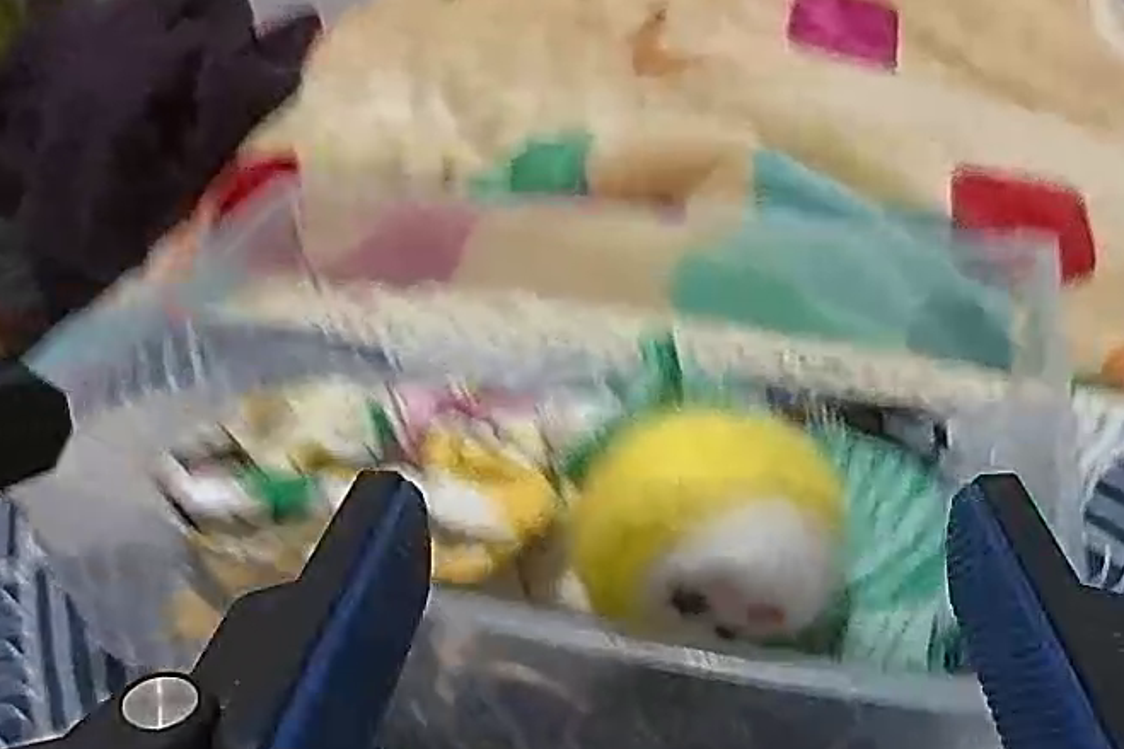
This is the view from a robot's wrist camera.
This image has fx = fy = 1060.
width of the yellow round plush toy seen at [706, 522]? 4.8 cm.
